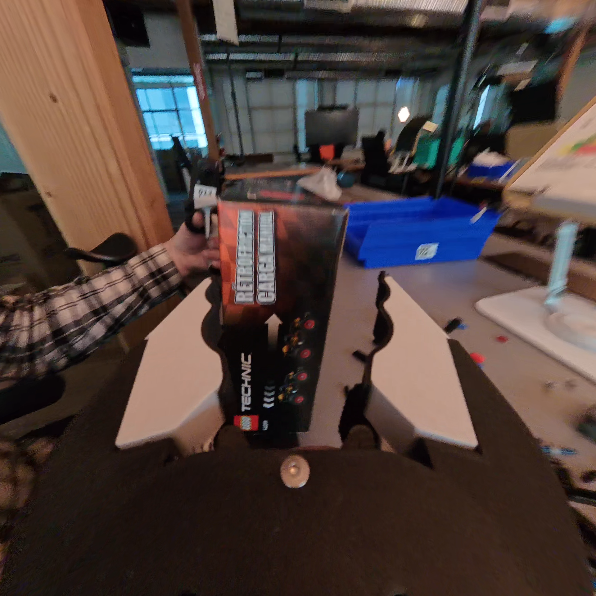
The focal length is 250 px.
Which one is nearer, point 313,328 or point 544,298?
point 313,328

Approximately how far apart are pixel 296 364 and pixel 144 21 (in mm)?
6606

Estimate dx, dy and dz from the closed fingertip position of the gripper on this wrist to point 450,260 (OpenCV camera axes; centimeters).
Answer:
(34.7, -7.0, 41.6)

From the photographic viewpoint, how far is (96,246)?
0.544 m

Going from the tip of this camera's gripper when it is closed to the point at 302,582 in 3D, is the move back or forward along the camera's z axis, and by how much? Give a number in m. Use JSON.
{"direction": "back", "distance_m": 0.115}

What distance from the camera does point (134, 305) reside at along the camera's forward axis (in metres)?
0.420

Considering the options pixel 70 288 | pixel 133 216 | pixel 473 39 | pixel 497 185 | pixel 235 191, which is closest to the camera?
pixel 235 191

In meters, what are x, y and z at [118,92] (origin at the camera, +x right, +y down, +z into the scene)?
(-0.348, -0.398, 0.484)

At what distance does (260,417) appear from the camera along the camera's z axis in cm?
19.3

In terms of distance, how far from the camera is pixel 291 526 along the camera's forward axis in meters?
0.042

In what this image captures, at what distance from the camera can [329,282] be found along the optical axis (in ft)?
0.508

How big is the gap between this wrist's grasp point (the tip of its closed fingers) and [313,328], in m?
0.040

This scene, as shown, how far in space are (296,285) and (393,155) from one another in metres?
3.574

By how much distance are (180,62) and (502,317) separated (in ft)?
21.334

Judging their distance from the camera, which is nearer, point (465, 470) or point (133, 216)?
point (465, 470)

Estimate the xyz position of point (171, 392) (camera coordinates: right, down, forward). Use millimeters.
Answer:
(-35, 26, 68)

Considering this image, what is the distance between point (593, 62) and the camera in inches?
196.42

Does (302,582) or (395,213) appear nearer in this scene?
(302,582)

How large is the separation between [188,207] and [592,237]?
8.937ft

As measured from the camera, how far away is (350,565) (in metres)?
0.039

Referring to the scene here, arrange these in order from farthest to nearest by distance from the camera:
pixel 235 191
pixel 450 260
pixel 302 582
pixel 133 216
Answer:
pixel 450 260
pixel 133 216
pixel 235 191
pixel 302 582

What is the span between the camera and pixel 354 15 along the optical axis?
3731mm

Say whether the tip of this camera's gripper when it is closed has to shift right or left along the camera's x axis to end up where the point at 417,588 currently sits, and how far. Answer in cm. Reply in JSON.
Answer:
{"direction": "right", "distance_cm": 1.7}

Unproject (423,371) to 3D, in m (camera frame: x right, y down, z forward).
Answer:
(0.038, 0.022, 0.076)

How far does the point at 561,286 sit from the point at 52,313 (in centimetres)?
77.5

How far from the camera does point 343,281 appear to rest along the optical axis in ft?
1.689

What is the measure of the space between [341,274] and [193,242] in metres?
0.300
